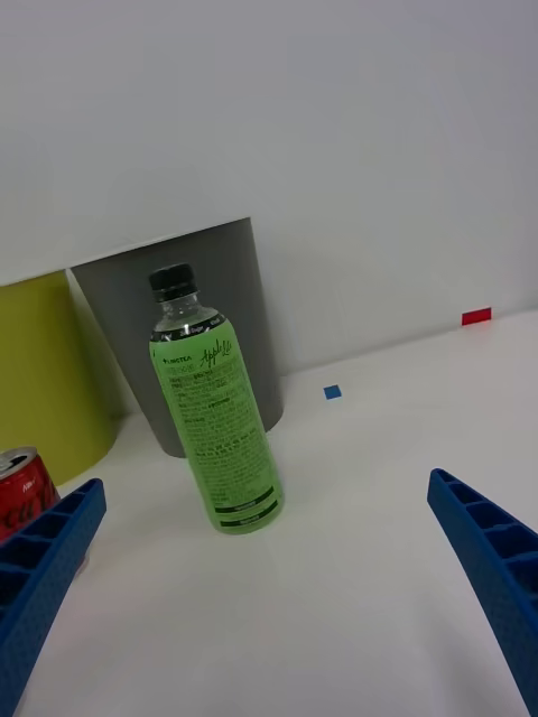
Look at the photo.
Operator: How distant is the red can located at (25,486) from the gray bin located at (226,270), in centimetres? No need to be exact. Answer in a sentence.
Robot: The red can located at (25,486) lies at a distance from the gray bin located at (226,270) of about 25 cm.
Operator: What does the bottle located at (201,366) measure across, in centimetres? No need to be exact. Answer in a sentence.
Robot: A grasp on the bottle located at (201,366) requires a jaw opening of about 6 cm.
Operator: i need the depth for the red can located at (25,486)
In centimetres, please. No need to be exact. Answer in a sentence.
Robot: The red can located at (25,486) is at a depth of 31 cm.
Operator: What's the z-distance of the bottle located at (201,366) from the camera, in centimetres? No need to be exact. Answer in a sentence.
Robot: The estimated depth of the bottle located at (201,366) from the camera is 30 cm.
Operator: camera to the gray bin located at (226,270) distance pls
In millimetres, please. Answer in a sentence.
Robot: The distance from the camera to the gray bin located at (226,270) is 423 mm.
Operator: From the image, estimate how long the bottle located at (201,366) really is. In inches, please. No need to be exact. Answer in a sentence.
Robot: Judging from the image, the bottle located at (201,366) is about 8 in long.
